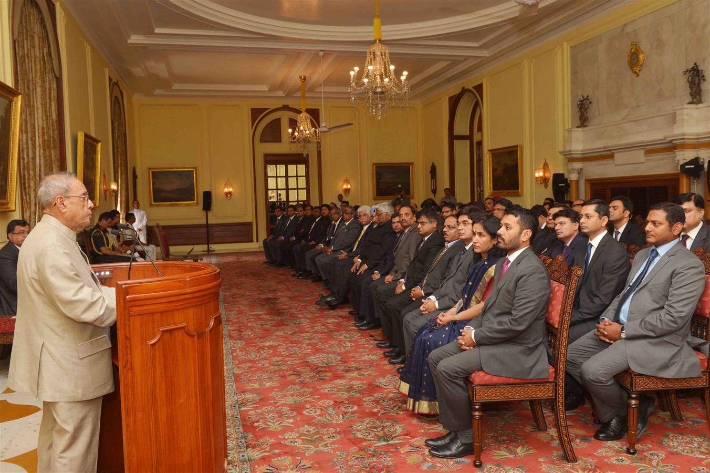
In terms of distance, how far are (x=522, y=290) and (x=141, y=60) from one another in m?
11.7

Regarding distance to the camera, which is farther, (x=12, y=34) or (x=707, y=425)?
(x=12, y=34)

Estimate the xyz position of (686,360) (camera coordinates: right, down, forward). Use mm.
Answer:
(2063, 770, 3508)

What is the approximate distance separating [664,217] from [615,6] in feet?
24.5

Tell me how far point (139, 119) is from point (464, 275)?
1466 centimetres

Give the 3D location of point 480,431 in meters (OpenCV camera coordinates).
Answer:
(0.76, 1.18, 3.40)

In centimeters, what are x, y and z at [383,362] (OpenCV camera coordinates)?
(28, 124, 556)

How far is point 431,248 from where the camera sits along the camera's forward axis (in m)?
5.95

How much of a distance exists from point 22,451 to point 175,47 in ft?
31.4

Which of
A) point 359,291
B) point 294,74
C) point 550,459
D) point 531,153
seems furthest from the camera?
point 294,74

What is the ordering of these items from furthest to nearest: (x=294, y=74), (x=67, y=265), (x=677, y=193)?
(x=294, y=74)
(x=677, y=193)
(x=67, y=265)

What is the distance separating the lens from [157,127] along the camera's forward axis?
55.9 feet

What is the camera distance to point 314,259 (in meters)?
10.6

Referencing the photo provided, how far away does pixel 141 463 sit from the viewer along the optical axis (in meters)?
2.36

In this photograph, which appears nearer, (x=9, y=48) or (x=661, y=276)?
(x=661, y=276)

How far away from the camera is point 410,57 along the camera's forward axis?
12.9m

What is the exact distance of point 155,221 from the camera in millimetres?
17078

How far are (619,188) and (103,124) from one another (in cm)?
974

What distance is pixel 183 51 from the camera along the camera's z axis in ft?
39.4

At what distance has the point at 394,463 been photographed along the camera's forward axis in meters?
3.43

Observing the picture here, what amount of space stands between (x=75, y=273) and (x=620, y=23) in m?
9.92

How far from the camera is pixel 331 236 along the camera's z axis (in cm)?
1101

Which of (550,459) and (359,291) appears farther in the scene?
(359,291)
